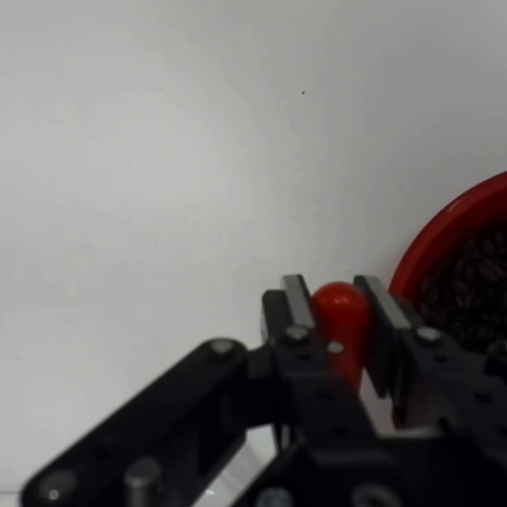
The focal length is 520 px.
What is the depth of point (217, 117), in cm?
31.1
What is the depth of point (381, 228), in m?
0.29
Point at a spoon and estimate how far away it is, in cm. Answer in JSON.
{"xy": [341, 310], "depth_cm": 15.1}
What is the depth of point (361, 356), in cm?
15.5
